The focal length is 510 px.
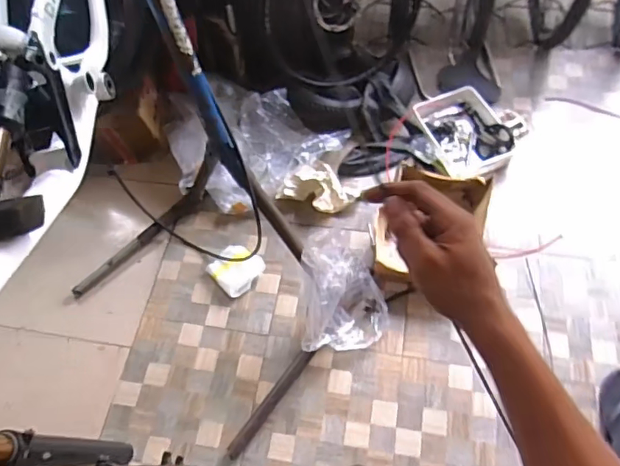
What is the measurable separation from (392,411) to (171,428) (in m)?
0.609

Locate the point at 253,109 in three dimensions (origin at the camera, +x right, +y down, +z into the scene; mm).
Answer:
(-192, -419, 1735)

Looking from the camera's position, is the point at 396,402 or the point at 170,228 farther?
the point at 170,228

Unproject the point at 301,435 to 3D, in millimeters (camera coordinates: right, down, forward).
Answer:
(-23, 547, 1379)

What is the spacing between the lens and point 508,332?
39.0 centimetres

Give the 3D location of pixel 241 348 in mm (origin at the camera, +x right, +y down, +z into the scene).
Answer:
(-201, 341, 1507)

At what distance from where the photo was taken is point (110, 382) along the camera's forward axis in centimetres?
146.3

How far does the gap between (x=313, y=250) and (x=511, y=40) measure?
1570 millimetres

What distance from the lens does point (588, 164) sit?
5.810 ft

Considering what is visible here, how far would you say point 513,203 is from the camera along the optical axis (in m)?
1.717

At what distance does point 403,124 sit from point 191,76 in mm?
1017

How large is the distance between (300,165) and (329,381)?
0.715 meters

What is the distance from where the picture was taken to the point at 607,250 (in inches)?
63.05

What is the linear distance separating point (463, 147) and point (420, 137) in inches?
6.41

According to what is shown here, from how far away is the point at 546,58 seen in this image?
2005 mm

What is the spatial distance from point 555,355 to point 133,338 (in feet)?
4.029

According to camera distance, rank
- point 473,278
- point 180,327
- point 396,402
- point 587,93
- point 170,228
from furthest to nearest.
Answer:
point 587,93, point 170,228, point 180,327, point 396,402, point 473,278

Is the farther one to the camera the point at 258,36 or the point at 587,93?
the point at 587,93

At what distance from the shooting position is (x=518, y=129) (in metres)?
1.822

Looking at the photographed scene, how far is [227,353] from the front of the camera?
1501 mm

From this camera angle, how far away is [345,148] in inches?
70.91

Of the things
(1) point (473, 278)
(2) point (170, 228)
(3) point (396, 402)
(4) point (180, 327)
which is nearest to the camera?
(1) point (473, 278)

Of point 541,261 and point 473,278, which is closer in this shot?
point 473,278
